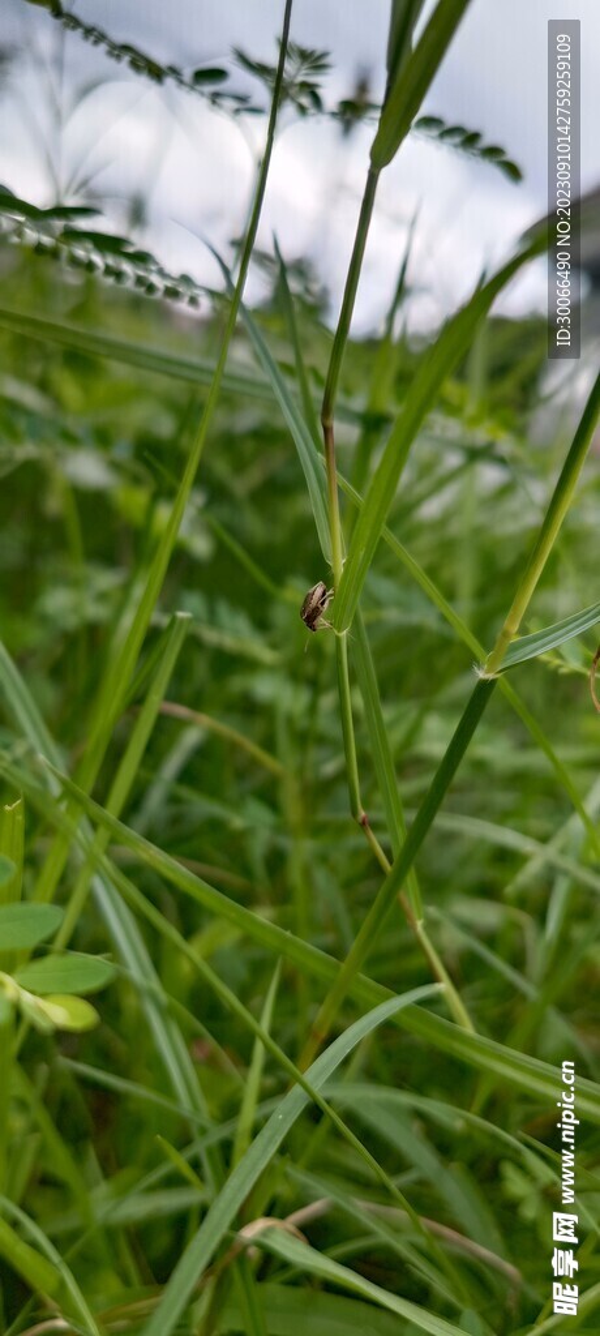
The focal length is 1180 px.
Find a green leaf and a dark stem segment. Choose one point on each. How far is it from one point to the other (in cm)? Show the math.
Green leaf: pixel (410, 429), depth ≈ 17.9 cm
Dark stem segment: pixel (402, 864), depth ≈ 18.7 cm
Gap across the image ≈ 6.7 cm
Depth gap = 18.7 - 17.9 = 0.8 cm
Straight-line distance = √(gap across the image² + depth gap²) = √(6.7² + 0.8²) = 6.7 cm
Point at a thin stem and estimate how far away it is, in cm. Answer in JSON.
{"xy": [337, 368], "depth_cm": 18.9}
